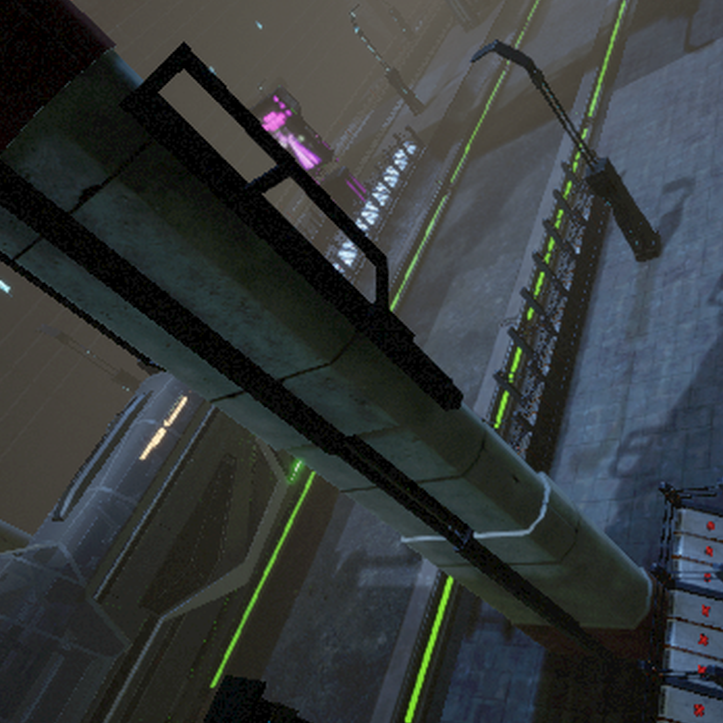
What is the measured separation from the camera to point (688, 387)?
11.0 metres

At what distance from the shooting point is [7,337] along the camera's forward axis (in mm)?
31762

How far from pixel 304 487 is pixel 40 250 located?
14.8 m

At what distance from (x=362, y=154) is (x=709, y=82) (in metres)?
22.0

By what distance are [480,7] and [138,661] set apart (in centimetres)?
3911

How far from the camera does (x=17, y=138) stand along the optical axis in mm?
4773

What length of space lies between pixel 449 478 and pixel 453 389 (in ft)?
3.58

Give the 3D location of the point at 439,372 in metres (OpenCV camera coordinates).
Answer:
(0.71, 0.10, 5.70)

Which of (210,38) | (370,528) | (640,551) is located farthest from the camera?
(210,38)

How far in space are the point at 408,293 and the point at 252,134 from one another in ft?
65.1

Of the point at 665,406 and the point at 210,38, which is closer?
the point at 665,406

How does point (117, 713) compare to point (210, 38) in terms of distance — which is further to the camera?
point (210, 38)

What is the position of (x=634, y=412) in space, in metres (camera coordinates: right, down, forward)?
(5.05, 0.94, 11.51)

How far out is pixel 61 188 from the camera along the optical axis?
16.5 feet

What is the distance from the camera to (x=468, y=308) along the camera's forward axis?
66.9 feet

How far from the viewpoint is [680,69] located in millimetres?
18390

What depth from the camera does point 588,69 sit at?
24.0 meters

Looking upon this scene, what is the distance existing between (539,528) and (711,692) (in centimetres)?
320

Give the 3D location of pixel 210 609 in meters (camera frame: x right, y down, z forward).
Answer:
(-3.22, 5.63, 15.97)

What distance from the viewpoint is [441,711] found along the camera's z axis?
460 inches

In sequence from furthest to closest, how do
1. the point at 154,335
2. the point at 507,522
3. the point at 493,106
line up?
the point at 493,106 > the point at 507,522 > the point at 154,335

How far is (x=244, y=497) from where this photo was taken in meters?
17.0
